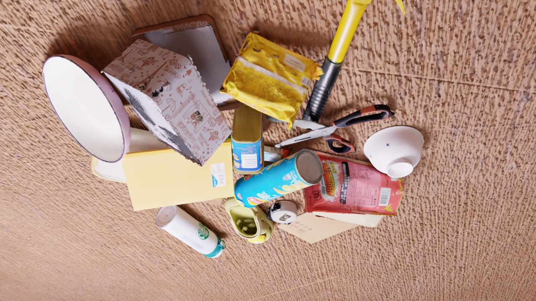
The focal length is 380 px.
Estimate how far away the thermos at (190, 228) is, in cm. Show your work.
Edges: (158, 210), (222, 252)
Real span parallel to the image plane ≈ 20.2 cm
Span in pixels = √((222 − 158)² + (252 − 210)²) = 77 px
Depth = focal length × real span ÷ span in pixels = 380 × 20.2 ÷ 77 = 99.7 cm
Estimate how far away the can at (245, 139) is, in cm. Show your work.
Edges: (245, 105), (248, 174)
Real span parallel to the image plane ≈ 12.5 cm
Span in pixels = √((248 − 245)² + (174 − 105)²) = 69 px
Depth = focal length × real span ÷ span in pixels = 380 × 12.5 ÷ 69 = 68.8 cm
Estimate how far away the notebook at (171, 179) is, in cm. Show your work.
Edges: (126, 182), (232, 167)
Real span parallel to the image plane ≈ 21.2 cm
Span in pixels = √((232 − 126)² + (182 − 167)²) = 107 px
Depth = focal length × real span ÷ span in pixels = 380 × 21.2 ÷ 107 = 75.3 cm
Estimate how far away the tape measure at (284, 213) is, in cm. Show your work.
Edges: (267, 212), (297, 212)
Real span parallel to the image plane ≈ 7.4 cm
Span in pixels = 297 − 267 = 30 px
Depth = focal length × real span ÷ span in pixels = 380 × 7.4 ÷ 30 = 93.7 cm
